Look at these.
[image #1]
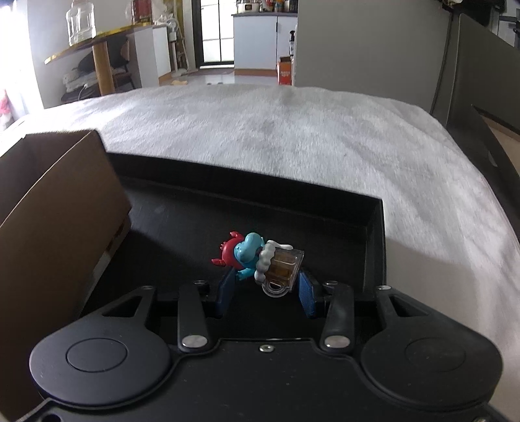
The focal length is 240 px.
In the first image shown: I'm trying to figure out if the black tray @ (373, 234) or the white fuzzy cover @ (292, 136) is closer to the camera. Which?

the black tray

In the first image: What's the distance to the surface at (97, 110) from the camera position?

20.4 inches

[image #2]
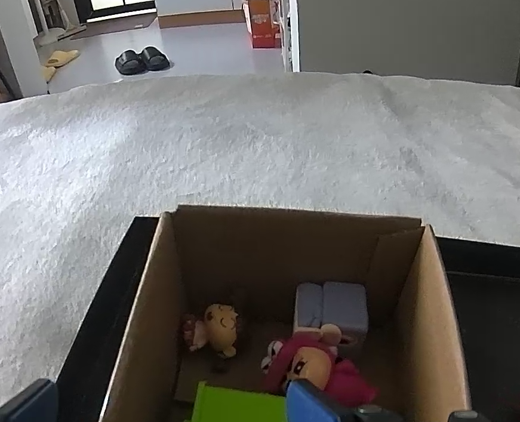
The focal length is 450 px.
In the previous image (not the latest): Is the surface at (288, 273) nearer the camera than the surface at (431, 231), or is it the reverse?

the surface at (288, 273)

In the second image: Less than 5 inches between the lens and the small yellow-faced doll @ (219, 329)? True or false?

false

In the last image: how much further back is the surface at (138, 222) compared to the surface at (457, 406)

7.4 inches

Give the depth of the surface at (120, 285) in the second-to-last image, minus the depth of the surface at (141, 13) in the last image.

-113.6 inches

